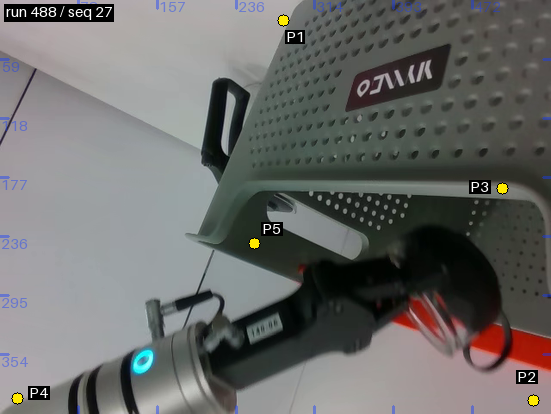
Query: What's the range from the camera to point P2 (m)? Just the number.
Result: 0.392
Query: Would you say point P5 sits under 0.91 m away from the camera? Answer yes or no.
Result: yes
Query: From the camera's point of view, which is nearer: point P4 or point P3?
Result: point P3
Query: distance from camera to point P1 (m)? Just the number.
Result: 0.428
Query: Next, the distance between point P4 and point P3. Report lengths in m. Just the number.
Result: 0.878
